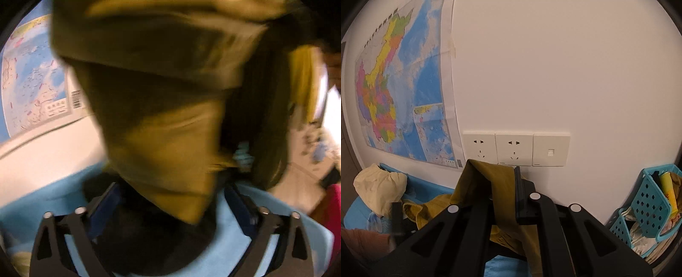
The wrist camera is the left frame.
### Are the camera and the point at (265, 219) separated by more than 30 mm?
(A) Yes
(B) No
(A)

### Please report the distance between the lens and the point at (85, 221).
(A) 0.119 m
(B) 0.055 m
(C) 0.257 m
(B)

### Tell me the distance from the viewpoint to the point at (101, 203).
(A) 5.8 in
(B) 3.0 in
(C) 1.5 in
(B)

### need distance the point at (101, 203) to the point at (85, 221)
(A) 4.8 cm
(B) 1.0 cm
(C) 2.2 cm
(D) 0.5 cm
(C)

